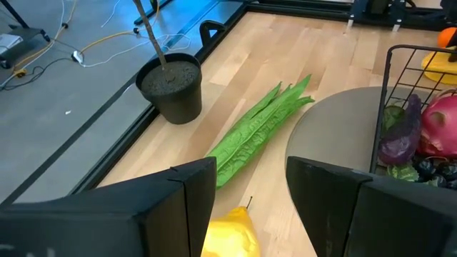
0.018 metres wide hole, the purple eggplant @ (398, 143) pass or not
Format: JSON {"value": false}
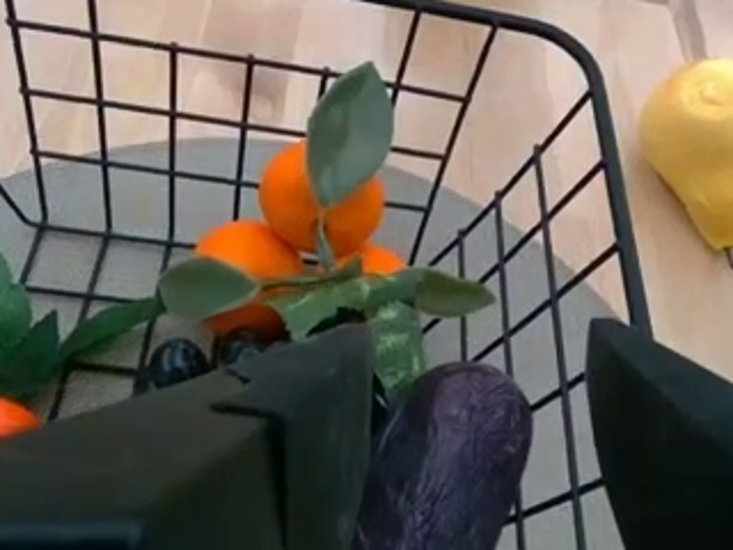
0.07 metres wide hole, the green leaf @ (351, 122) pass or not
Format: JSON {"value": true}
